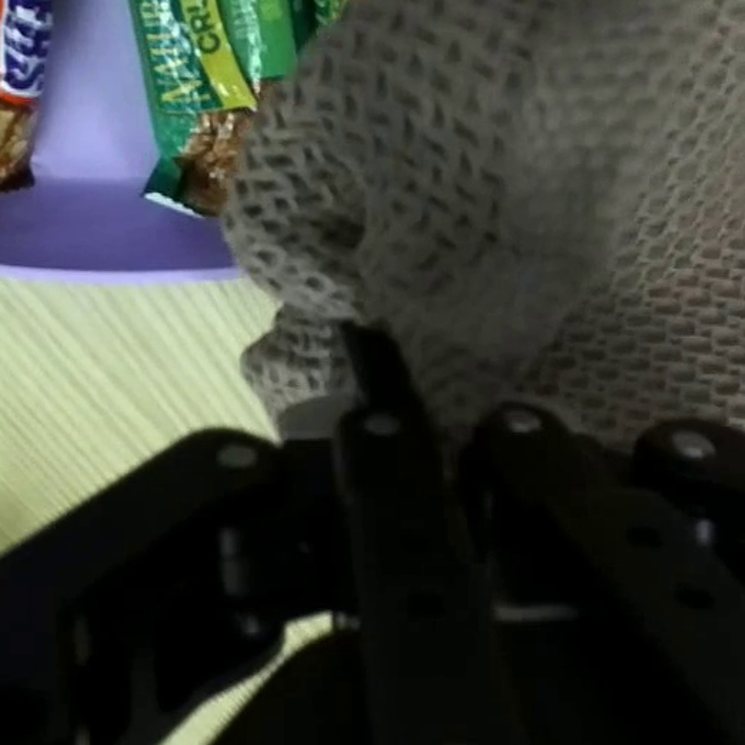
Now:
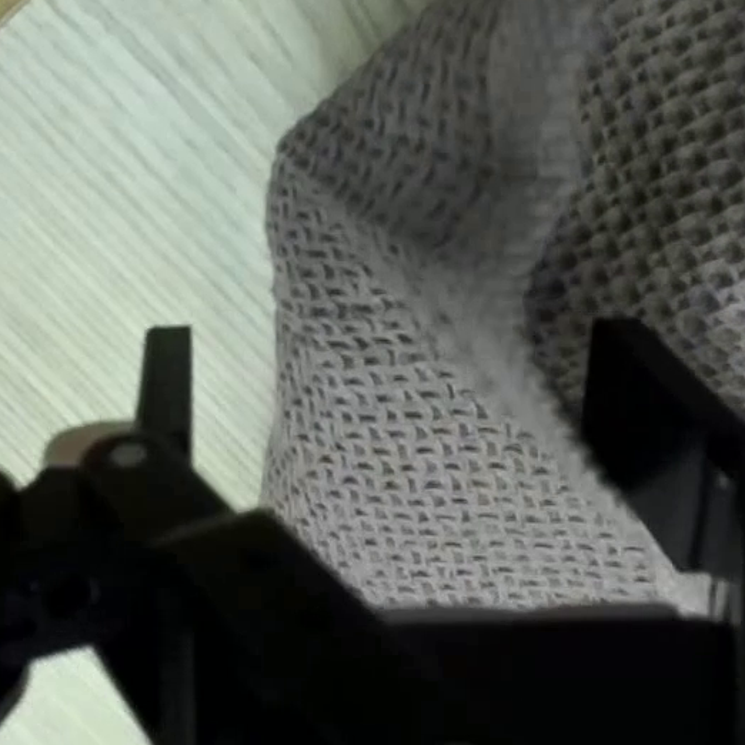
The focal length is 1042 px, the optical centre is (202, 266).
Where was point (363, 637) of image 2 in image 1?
on the gripper
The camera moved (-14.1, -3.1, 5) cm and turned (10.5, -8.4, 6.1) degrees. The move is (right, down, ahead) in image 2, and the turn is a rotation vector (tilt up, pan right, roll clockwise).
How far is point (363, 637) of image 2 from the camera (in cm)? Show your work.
In image 1: it moves with the camera, so can't triangulate
Depth by eye: about 8.2 cm
